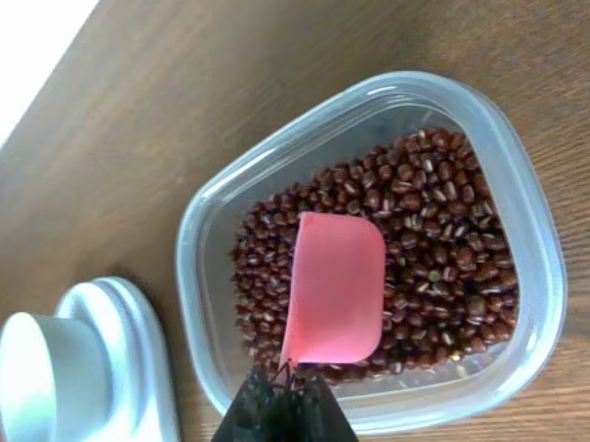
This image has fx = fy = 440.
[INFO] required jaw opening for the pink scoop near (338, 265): 24 mm.
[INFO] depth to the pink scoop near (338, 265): 110 mm.
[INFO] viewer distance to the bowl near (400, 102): 150 mm.
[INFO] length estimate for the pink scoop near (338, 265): 38 mm.
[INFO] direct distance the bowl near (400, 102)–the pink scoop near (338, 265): 72 mm.
